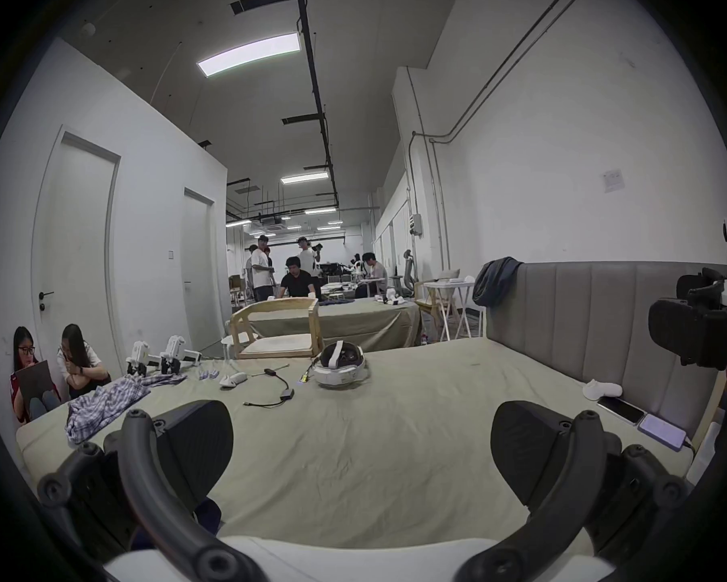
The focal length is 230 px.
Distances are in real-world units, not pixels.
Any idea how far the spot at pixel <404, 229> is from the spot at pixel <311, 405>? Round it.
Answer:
Approximately 199 in
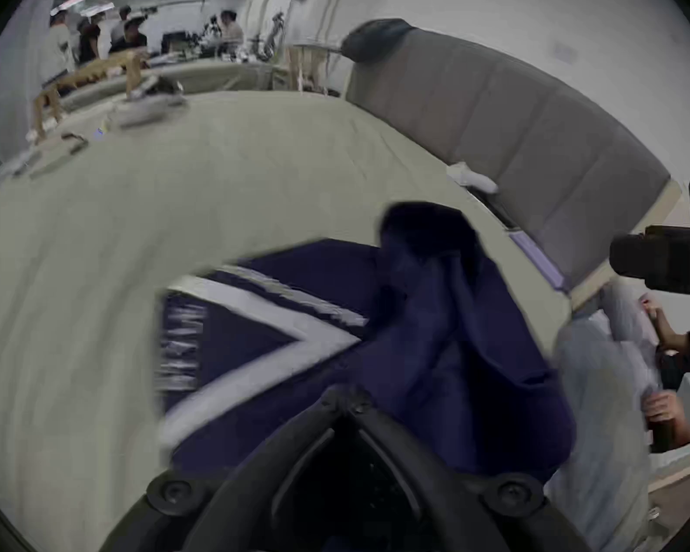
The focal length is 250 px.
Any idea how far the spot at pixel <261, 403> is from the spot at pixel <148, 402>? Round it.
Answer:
Approximately 4 in
